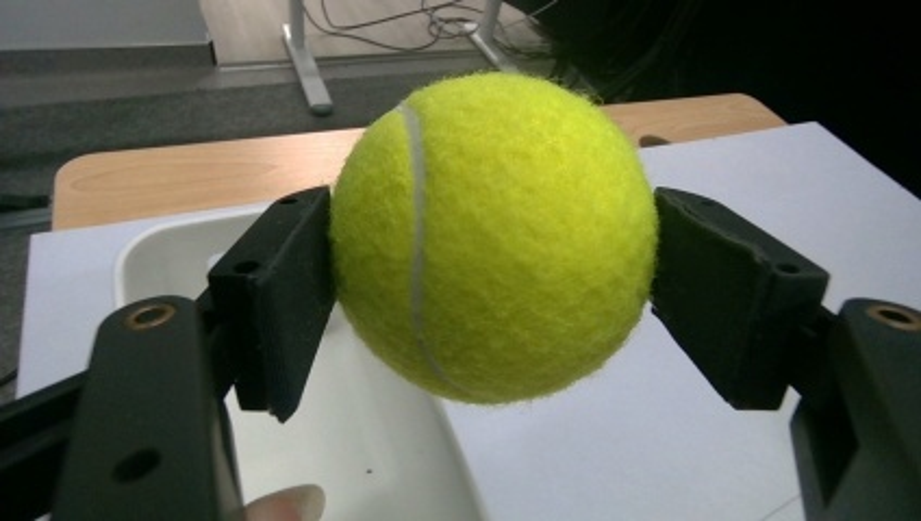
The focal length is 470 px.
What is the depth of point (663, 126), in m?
0.574
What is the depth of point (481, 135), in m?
0.082
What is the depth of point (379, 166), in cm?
8.7
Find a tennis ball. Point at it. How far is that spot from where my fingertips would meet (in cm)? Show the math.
Where the fingertips would meet: at (481, 240), depth ≈ 10.8 cm
Tennis ball: at (494, 229), depth ≈ 7.9 cm
Forward = object depth − fingertip depth = 7.9 − 10.8 = -2.9 cm
Right of the fingertips ≈ 0.1 cm
Down from the fingertips ≈ -0.1 cm
Distance = √(forward² + right² + down²) = √((-2.9)² + 0.1² + (-0.1)²) = 2.9 cm
